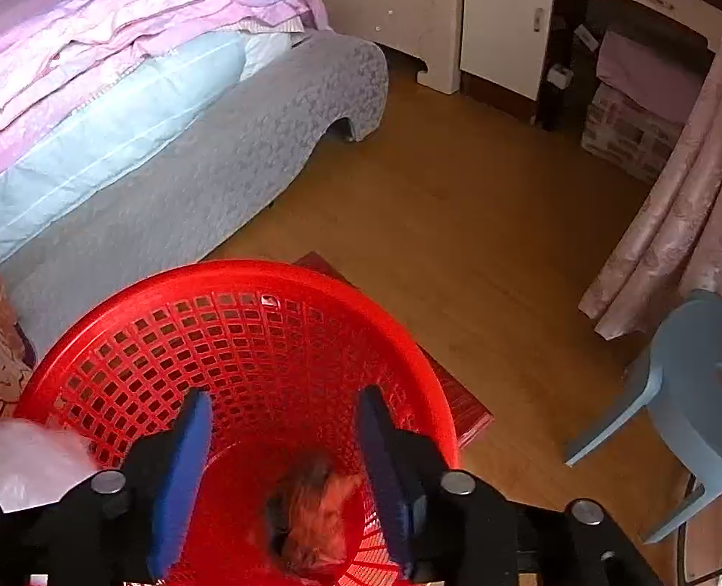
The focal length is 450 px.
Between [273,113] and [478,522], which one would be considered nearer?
[478,522]

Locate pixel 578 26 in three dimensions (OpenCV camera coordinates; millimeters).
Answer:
(733, -828, 1115)

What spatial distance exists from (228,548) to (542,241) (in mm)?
909

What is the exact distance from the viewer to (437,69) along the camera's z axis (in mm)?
1339

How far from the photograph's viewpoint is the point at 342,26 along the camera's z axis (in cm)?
143.9

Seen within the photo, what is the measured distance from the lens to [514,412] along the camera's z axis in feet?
2.367

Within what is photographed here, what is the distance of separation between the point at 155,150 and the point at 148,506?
0.843 metres

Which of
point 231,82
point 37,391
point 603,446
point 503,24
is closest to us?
point 37,391

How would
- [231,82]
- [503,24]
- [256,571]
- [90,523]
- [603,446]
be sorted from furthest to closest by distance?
[503,24]
[231,82]
[603,446]
[256,571]
[90,523]

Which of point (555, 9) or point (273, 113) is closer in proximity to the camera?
point (273, 113)

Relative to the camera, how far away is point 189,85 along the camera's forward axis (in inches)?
29.76

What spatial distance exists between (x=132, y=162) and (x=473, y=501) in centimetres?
85.1

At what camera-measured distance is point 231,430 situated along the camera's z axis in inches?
11.79

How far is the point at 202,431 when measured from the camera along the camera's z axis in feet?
0.334

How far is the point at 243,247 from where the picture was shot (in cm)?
95.5

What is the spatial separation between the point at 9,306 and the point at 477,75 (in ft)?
4.545

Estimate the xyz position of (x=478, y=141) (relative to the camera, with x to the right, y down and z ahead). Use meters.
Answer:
(0.346, -0.426, 1.198)

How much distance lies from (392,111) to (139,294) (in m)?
1.222

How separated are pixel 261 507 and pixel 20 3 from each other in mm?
1355

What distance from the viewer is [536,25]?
101.9cm

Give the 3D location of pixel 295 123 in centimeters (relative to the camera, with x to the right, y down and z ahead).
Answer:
(-13.5, -37.2, 92.1)

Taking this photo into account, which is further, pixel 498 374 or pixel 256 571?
pixel 498 374

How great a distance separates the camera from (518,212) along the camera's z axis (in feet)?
3.358
